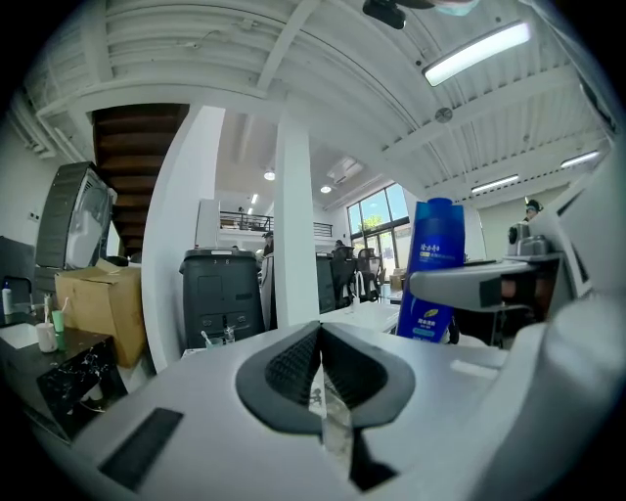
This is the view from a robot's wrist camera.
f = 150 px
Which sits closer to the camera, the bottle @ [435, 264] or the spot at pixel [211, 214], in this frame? the bottle @ [435, 264]
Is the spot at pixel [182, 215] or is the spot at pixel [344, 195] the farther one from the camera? the spot at pixel [344, 195]
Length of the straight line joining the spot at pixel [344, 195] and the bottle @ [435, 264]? 6.68 meters
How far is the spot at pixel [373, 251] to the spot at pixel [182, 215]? 2.39 meters
